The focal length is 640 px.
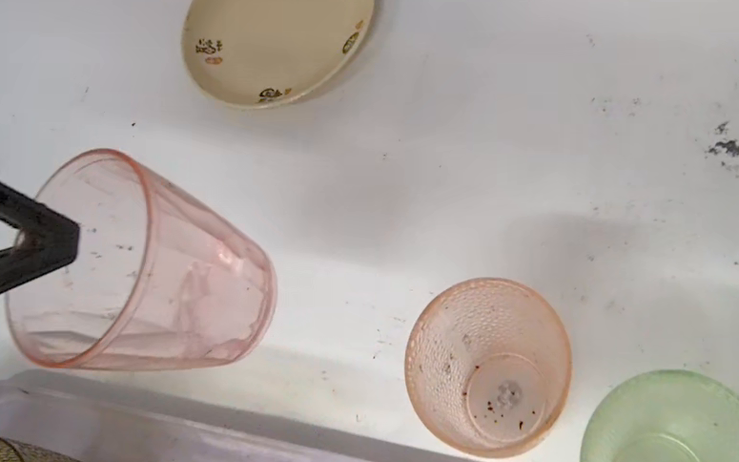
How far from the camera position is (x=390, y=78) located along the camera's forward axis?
0.452 m

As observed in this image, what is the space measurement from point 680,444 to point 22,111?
53.5 centimetres

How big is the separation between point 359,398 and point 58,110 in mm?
344

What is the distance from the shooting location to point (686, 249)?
1.123ft

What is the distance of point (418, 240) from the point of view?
0.397 m

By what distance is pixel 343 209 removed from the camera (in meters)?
0.422

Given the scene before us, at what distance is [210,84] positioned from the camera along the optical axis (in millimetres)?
488

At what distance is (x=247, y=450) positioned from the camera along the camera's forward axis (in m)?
0.374

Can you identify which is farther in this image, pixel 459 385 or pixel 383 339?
pixel 383 339

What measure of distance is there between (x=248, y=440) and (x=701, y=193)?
0.291 metres

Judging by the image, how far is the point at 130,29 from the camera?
554 mm

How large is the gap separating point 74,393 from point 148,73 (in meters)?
0.234

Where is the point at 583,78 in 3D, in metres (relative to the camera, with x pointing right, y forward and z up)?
(0.139, 0.406, 0.090)

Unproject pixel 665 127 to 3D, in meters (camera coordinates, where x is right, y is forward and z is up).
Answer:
(0.180, 0.375, 0.058)

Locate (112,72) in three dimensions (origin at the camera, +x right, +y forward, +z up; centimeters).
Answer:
(-20.1, 54.0, 11.6)

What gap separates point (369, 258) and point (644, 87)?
19.8cm

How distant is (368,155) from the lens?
43.2 cm

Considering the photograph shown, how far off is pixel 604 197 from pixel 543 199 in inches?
1.38

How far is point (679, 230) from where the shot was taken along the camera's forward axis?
34.8 centimetres

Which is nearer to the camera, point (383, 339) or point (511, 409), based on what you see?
point (511, 409)
